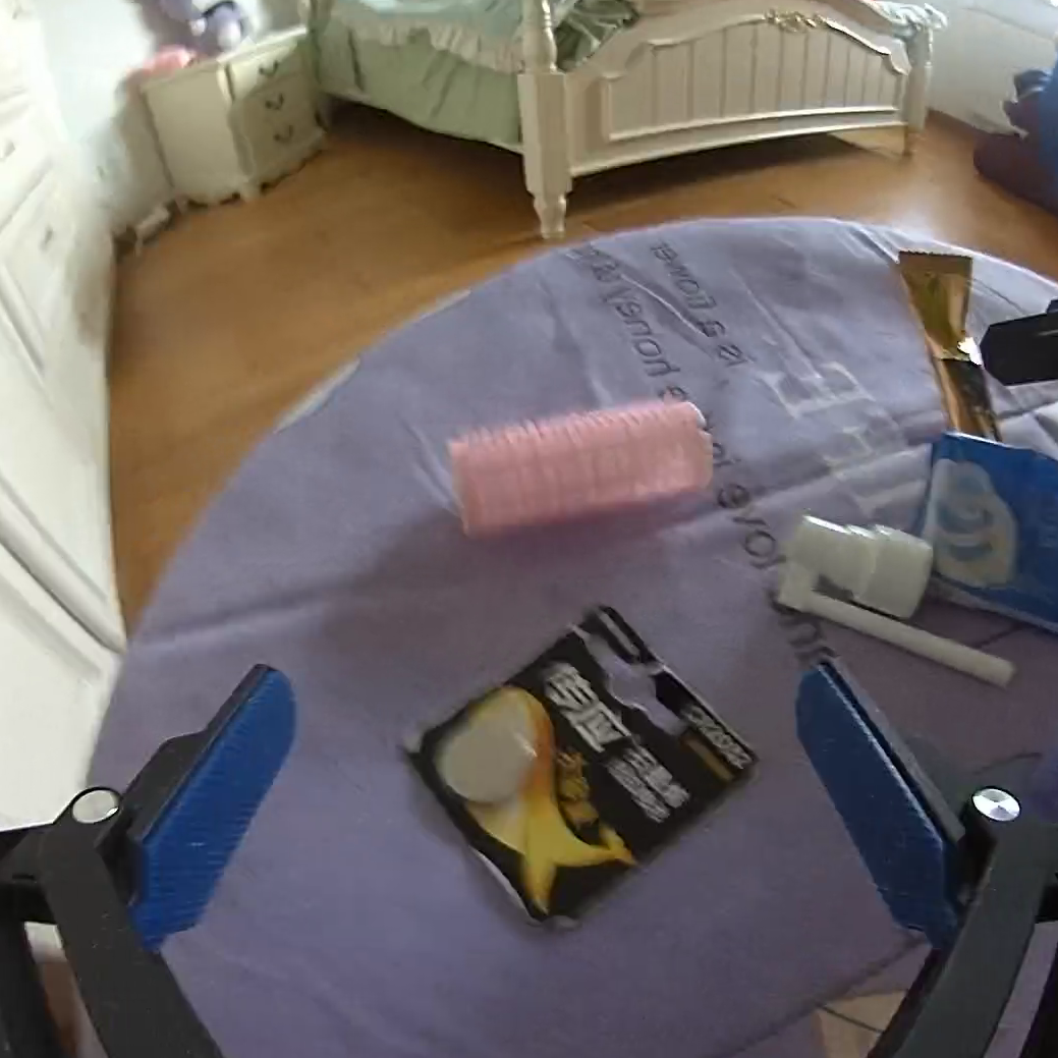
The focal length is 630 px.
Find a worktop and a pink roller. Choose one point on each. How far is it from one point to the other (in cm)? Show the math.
Worktop: pixel (351, 976), depth: about 10.3 cm
Pink roller: pixel (580, 466), depth: about 16.2 cm
Difference in the image plane: about 12.2 cm
Depth difference = 16.2 - 10.3 = 5.9 cm
Distance = sqrt(difference in the image plane^2 + depth difference^2) = sqrt(12.2^2 + 5.9^2) = 13.6 cm
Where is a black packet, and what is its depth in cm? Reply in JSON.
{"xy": [582, 767], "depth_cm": 13.3}
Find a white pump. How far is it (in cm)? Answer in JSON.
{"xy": [866, 578], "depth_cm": 14.4}
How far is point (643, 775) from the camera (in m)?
0.130
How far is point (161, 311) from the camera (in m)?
1.422
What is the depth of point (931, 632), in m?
0.144
